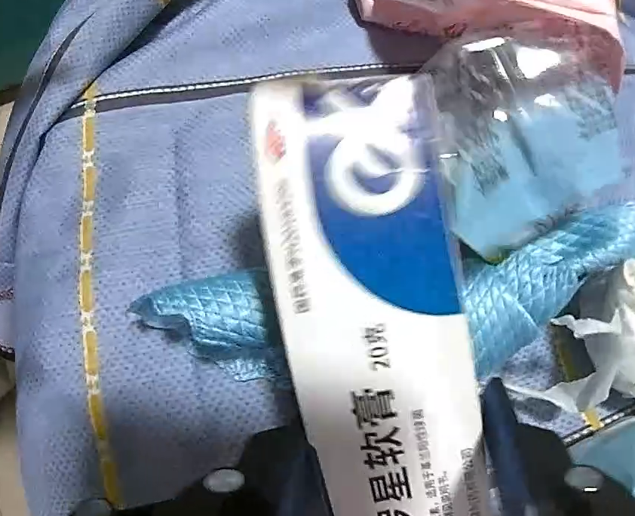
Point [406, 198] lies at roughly 0.094m from the camera.
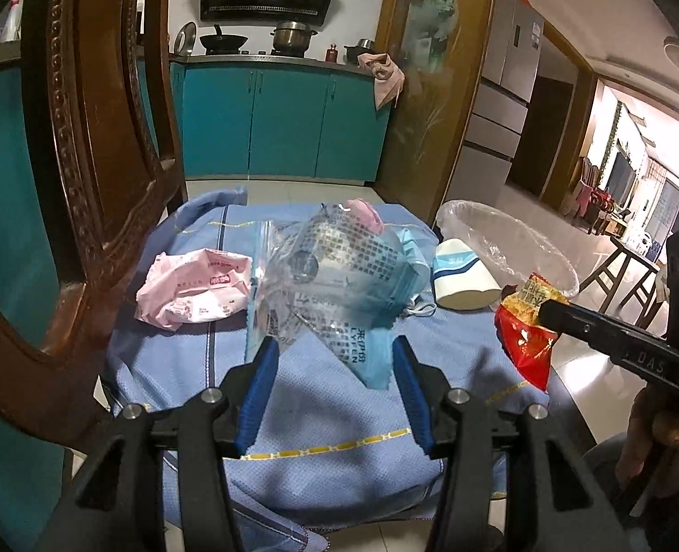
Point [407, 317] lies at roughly 0.285m from the camera.
